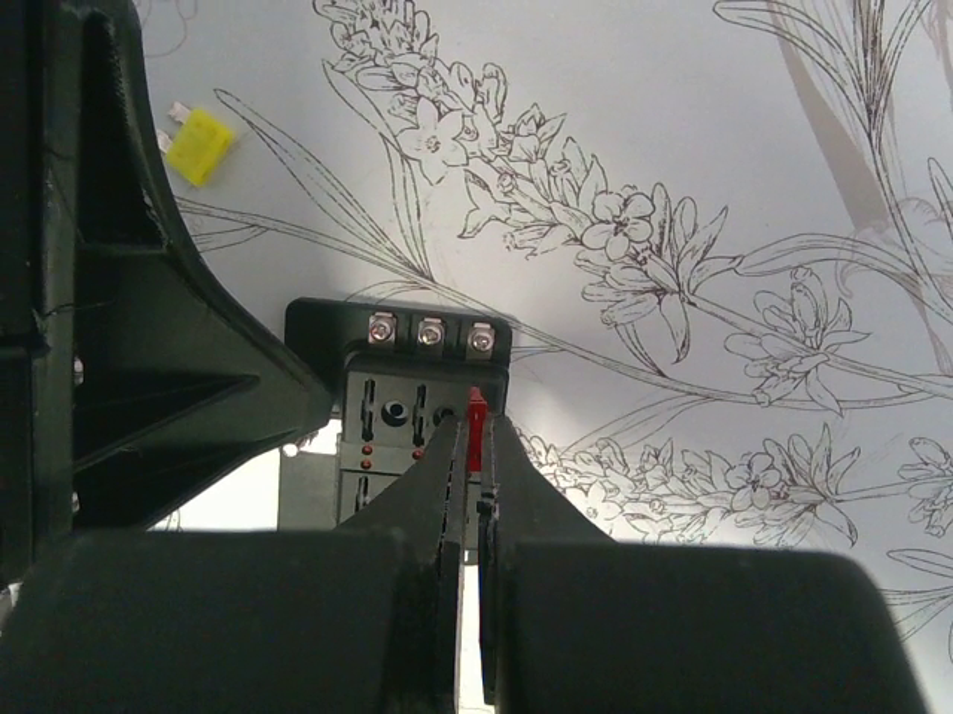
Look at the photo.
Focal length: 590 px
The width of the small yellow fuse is 1.4 cm.
